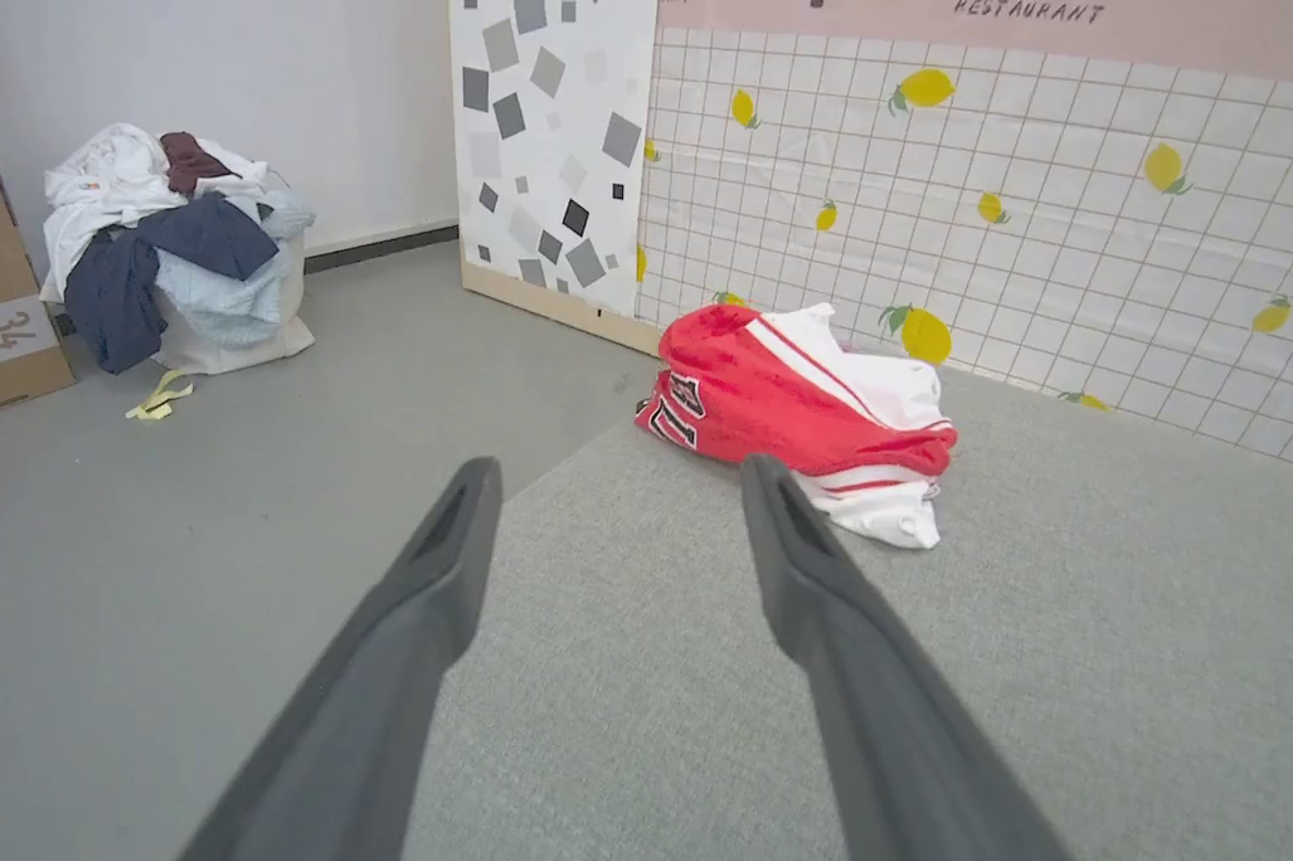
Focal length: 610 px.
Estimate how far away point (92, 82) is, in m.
1.169
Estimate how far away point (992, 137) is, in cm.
83.2
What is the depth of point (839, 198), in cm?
98.5
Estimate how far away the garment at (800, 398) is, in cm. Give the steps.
Real span ≈ 19.4 cm
Edge pixels: (665, 332), (945, 470)
Span in pixels = √((945 − 665)² + (470 − 332)²) = 312 px
Depth = focal length × real span ÷ span in pixels = 610 × 19.4 ÷ 312 = 37.9 cm
